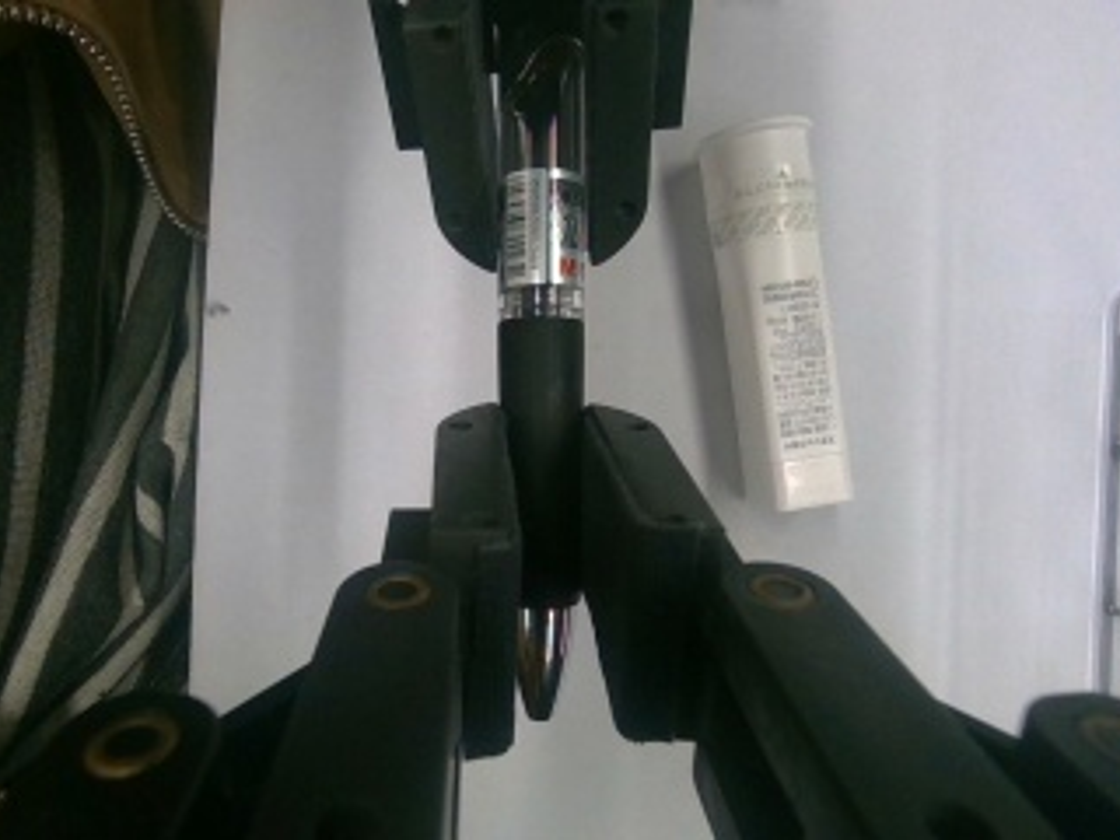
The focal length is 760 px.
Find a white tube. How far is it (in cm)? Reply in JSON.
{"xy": [754, 155], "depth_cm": 16.8}
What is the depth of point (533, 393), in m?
0.085
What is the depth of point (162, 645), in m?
0.227
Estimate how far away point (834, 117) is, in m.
0.194
